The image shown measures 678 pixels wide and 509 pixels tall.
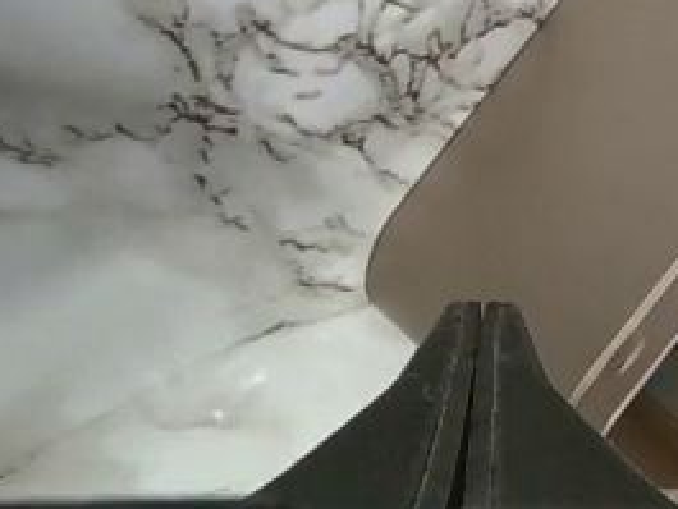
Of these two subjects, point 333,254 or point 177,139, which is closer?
point 177,139

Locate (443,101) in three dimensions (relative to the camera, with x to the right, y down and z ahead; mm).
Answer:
(20, -29, 188)

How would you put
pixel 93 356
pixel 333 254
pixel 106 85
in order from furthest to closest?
pixel 333 254, pixel 93 356, pixel 106 85

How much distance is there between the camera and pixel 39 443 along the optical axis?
17.7cm

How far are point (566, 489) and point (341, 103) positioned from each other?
0.103 m

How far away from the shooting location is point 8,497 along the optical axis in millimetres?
180

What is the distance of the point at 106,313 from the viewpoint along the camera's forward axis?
167 mm

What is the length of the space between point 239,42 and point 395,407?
0.068 m

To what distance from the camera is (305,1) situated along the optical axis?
0.495 feet

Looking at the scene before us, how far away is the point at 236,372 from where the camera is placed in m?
0.200

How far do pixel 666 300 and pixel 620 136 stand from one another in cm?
3.2

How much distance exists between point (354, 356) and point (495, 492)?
147 millimetres

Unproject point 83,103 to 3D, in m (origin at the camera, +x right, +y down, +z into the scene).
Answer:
(-0.033, -0.020, 0.139)

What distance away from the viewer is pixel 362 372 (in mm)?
232

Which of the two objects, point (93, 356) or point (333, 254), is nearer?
point (93, 356)

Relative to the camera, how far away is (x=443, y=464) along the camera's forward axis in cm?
8.7

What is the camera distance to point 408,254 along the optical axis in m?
0.199

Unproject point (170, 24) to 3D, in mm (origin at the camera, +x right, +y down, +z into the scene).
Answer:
(-22, -31, 139)

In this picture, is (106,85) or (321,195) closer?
(106,85)

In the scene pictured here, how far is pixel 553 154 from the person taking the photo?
183 mm

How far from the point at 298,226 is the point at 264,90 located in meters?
0.034

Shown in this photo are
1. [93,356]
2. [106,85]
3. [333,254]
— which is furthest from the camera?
[333,254]

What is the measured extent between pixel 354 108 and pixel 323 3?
24 millimetres
